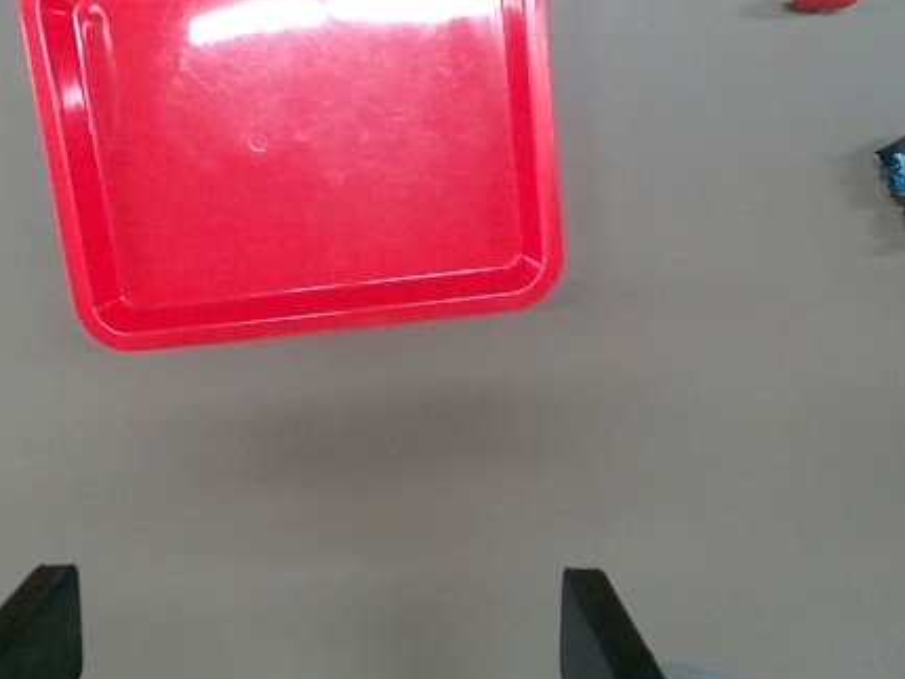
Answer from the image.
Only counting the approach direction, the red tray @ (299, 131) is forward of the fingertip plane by four hundred four millimetres.
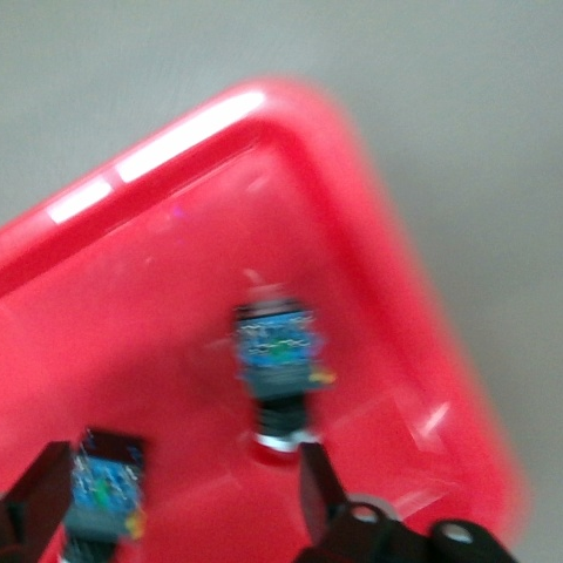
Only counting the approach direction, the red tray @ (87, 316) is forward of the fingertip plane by sixty-two millimetres.
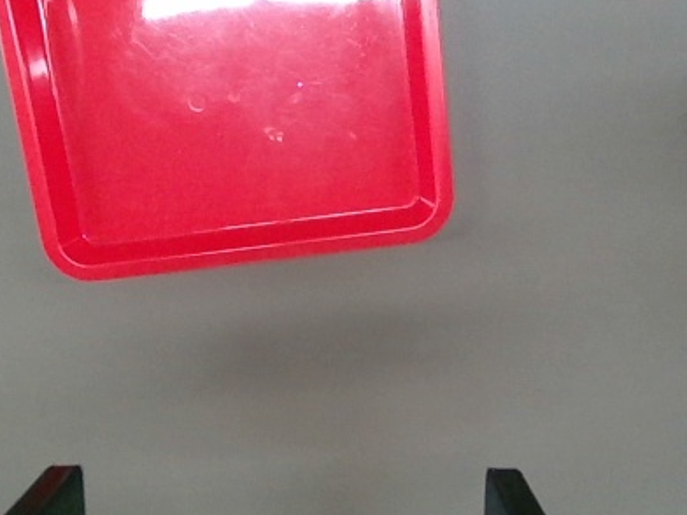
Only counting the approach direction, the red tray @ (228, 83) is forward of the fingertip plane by three hundred ninety-seven millimetres.
